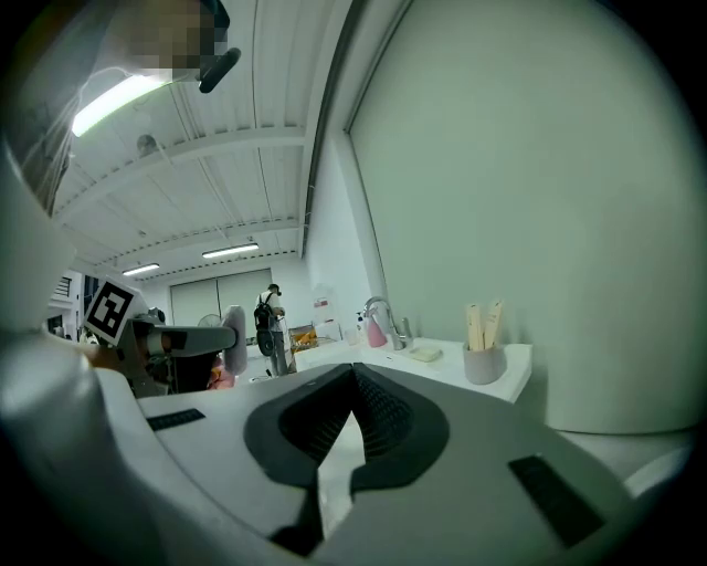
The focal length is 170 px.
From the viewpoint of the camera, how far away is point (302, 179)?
2.01 metres

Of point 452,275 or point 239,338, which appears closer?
point 239,338

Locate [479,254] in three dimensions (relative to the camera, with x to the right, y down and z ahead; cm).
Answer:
(45.5, -9.0, 51.3)

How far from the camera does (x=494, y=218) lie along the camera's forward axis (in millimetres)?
437

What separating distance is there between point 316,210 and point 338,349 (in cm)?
201.5

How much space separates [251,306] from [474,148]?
5561mm

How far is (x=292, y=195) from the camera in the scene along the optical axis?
2565mm

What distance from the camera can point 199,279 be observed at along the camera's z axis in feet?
13.49

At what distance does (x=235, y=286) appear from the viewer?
14.668 ft

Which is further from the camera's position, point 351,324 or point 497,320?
point 351,324

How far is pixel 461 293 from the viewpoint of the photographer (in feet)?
2.00

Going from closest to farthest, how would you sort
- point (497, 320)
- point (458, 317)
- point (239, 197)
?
point (497, 320) → point (458, 317) → point (239, 197)

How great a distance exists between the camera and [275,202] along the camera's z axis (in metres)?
2.64

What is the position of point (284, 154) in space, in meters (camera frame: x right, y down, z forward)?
(-0.871, -1.592, 1.729)

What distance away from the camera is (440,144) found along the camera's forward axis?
54.2cm

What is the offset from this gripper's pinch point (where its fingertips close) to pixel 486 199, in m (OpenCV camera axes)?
(0.460, -0.326, 0.338)

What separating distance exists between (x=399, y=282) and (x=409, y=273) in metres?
0.12

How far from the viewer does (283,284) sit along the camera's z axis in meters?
4.72

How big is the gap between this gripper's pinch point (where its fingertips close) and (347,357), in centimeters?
92.9

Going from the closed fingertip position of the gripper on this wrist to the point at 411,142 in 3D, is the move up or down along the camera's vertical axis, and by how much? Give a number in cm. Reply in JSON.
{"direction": "up", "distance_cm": 75.2}

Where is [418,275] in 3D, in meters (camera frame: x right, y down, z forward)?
(0.340, -0.022, 0.841)

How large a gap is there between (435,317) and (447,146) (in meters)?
0.77

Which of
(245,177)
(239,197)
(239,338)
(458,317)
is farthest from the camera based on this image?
(239,197)

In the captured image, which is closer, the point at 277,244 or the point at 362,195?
the point at 362,195

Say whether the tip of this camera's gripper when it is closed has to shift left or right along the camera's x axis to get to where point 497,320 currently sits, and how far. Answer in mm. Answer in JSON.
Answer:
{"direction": "right", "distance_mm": 360}

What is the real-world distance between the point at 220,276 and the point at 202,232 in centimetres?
207.2

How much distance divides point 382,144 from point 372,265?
0.81 metres
